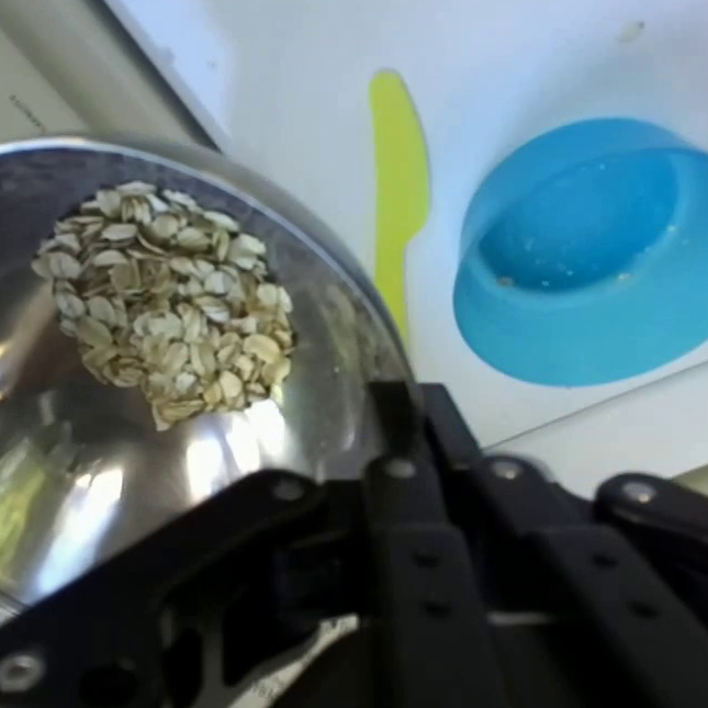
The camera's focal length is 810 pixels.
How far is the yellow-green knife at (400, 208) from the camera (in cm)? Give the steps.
True span: about 2.3 cm
Edges: (375, 209), (429, 207)
Apparent span = sqrt((429 - 375)^2 + (209 - 207)^2) = 54 px
Distance = focal length * true span / apparent span = 810 * 2.3 / 54 = 34.5 cm
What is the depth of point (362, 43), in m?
0.297
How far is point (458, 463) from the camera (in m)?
0.133
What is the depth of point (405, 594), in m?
0.091
